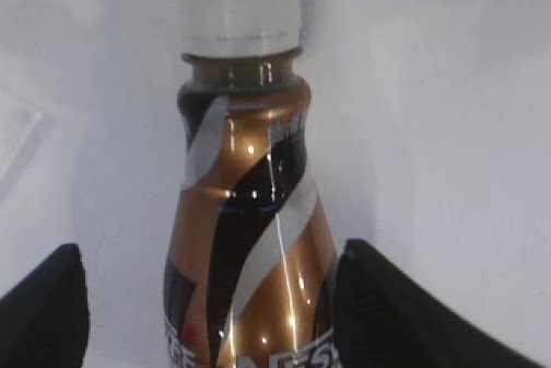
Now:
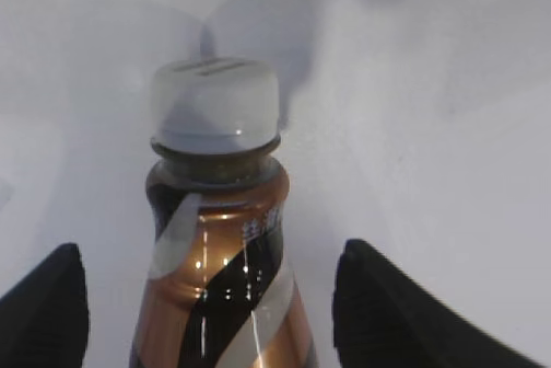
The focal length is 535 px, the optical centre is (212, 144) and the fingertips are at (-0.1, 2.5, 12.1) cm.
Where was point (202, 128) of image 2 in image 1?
[229, 32]
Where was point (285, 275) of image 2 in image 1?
[308, 184]
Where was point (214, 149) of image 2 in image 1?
[240, 52]
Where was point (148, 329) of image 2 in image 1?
[182, 234]
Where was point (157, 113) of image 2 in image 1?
[186, 24]
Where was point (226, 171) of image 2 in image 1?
[252, 75]
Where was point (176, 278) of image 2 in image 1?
[207, 181]
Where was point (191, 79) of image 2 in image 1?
out of view
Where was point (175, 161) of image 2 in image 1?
[204, 69]
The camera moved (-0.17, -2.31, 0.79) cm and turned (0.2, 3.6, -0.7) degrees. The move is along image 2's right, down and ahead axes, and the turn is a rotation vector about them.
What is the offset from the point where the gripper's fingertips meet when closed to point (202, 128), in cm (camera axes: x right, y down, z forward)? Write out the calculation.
In image 1: (229, 32)
Lens distortion: small
With the camera's turn undone = (229, 32) rotated by (-0.2, -3.6, 0.7) degrees = (197, 34)
Parallax in y = 34 − 128 = -94 px
Pixels from centre = 34 − 144 = -110 px
Depth = (focal length × move down − pixels from centre × move ahead) ÷ parallax = (535 × (-2.31) − (-110) × 0.79) ÷ (-94) = (-1235.85 − (-86.9)) ÷ (-94) = -1148.95 ÷ (-94) = 12.2 cm
Right of the camera = (x − centre x) × depth ÷ focal length = (202 − 212) × 12.2 ÷ 535 = -0.2 cm
Down from the camera = (y − centre y) × depth ÷ focal length = (128 − 144) × 12.2 ÷ 535 = -0.4 cm
From the fingertips = (right, down, depth) − fingertips = (-0.2, -0.4, 12.2) − (-0.1, 2.5, 12.1) = (-0.1, -2.9, 0.1) cm
Between the fingers? no
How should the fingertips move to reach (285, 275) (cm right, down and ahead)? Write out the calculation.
In image 1: (308, 184)
Lens distortion: small
With the camera's turn undone = (308, 184) rotated by (-0.2, -3.6, 0.7) degrees = (273, 186)
Parallax in y = 186 − 275 = -89 px
Pixels from centre = 186 − 144 = 42 px
Depth = (focal length × move down − pixels from centre × move ahead) ÷ parallax = (535 × (-2.31) − 42 × 0.79) ÷ (-89) = (-1235.85 − 33.18) ÷ (-89) = -1269.03 ÷ (-89) = 14.3 cm
Right of the camera = (x − centre x) × depth ÷ focal length = (285 − 212) × 14.3 ÷ 535 = 2.0 cm
Down from the camera = (y − centre y) × depth ÷ focal length = (275 − 144) × 14.3 ÷ 535 = 3.5 cm
From the fingertips = (right, down, depth) − fingertips = (2.0, 3.5, 14.3) − (-0.1, 2.5, 12.1) = (2.1, 1.0, 2.2) cm
Between the fingers? no
